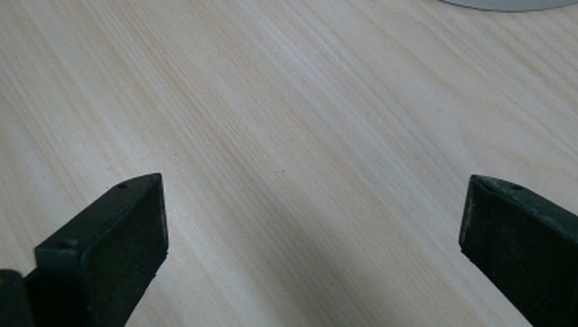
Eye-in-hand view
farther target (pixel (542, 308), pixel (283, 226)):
pixel (283, 226)
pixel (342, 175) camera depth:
16.2cm
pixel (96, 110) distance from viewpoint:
17.4cm
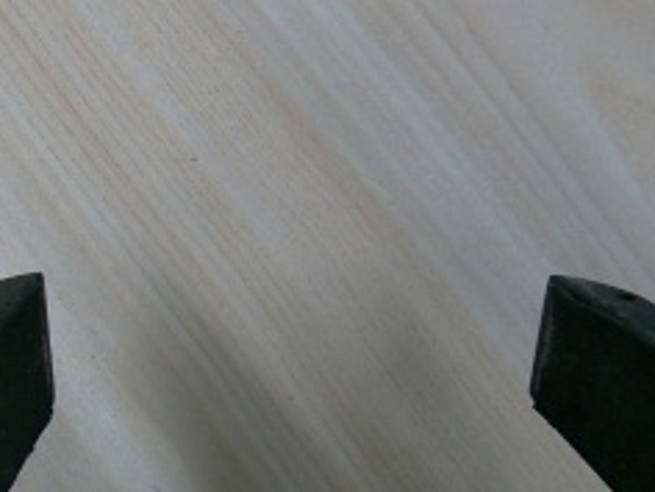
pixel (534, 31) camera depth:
14.0cm
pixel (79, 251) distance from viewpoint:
12.4cm
